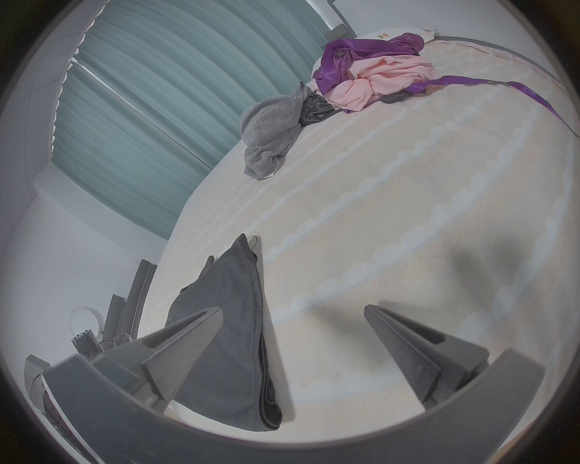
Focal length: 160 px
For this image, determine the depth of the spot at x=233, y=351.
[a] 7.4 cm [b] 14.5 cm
[b] 14.5 cm
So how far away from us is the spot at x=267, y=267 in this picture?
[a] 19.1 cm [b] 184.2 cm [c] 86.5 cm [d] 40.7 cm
[a] 19.1 cm
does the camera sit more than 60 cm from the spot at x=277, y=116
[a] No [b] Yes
[a] No
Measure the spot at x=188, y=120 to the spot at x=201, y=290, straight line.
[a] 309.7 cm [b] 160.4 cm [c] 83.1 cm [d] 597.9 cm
[b] 160.4 cm
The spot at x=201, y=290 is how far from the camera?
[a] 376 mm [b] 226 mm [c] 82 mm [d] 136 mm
[b] 226 mm
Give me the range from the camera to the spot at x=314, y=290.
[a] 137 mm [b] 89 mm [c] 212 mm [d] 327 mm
[a] 137 mm
